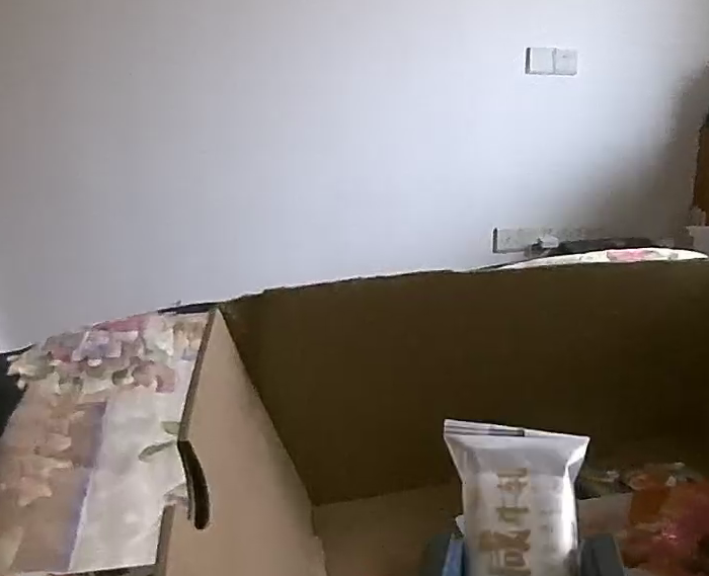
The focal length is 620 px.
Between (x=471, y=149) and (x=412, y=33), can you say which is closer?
(x=412, y=33)

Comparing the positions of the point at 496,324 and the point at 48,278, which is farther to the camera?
the point at 48,278

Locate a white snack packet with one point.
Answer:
[519, 532]

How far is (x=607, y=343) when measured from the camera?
1.010ft

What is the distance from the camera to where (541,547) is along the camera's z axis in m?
0.106

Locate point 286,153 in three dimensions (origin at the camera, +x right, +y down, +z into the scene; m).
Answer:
(-0.217, -0.403, 1.843)

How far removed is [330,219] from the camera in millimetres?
1933

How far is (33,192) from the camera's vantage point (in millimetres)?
1773

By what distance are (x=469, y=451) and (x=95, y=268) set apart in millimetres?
1964

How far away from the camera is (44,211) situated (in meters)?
1.801

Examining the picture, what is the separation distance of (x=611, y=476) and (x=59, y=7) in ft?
6.248

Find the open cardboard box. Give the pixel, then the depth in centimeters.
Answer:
(248, 491), 23.0 centimeters

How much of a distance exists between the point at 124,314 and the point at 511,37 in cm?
147.8

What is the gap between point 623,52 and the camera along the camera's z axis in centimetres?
179.7

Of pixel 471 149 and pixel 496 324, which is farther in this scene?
pixel 471 149

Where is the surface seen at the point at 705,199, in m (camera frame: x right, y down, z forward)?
(1.194, -0.350, 1.918)

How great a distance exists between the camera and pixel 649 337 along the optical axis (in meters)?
0.308

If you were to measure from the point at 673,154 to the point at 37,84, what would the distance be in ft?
6.848

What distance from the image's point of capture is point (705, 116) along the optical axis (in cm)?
188.9
